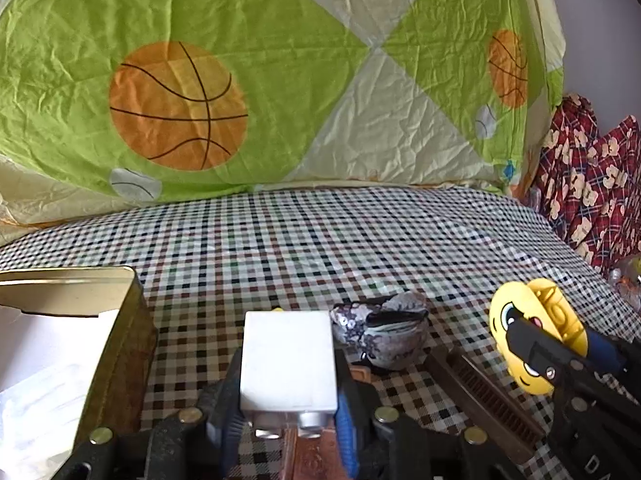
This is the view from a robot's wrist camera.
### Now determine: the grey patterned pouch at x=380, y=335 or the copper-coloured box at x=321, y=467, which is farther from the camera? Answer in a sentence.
From the camera's viewpoint, the farther of the grey patterned pouch at x=380, y=335 and the copper-coloured box at x=321, y=467 is the grey patterned pouch.

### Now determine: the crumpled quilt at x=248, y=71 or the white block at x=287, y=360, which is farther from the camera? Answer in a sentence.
From the camera's viewpoint, the farther of the crumpled quilt at x=248, y=71 and the white block at x=287, y=360 is the crumpled quilt.

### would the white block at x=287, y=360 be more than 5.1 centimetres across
Nope

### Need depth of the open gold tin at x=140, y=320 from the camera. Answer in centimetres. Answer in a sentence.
The open gold tin at x=140, y=320 appears at a camera distance of 16.3 centimetres.

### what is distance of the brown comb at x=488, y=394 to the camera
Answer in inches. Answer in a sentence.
The distance from the camera to the brown comb at x=488, y=394 is 5.5 inches.

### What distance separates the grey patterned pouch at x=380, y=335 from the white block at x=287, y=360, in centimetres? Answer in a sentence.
The distance from the grey patterned pouch at x=380, y=335 to the white block at x=287, y=360 is 8.3 centimetres.

